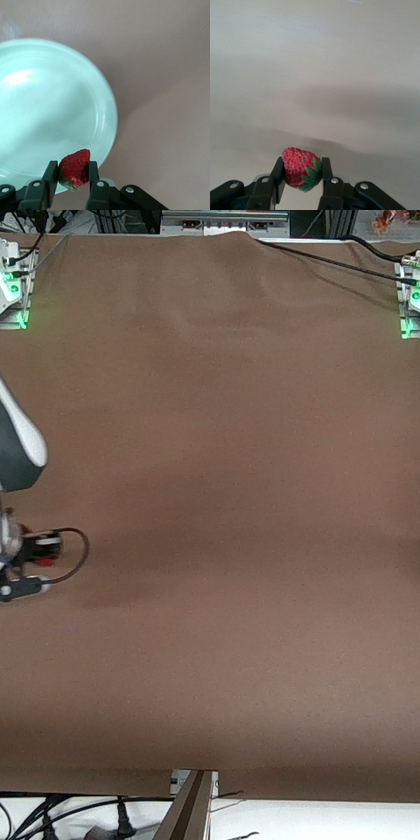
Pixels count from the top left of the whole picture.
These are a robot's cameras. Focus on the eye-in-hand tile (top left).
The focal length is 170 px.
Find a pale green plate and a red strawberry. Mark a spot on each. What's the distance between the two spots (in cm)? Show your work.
Pale green plate: at (29, 109), depth ≈ 21.4 cm
Red strawberry: at (74, 168), depth ≈ 15.1 cm
Offset in the image plane ≈ 8.0 cm
Depth offset = 21.4 − 15.1 = 6.3 cm
Total distance = √(offset in the image plane² + depth offset²) = √(8.0² + 6.3²) = 10.2 cm
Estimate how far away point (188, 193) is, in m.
0.308
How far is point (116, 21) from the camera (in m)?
0.208
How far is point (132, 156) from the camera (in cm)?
26.5
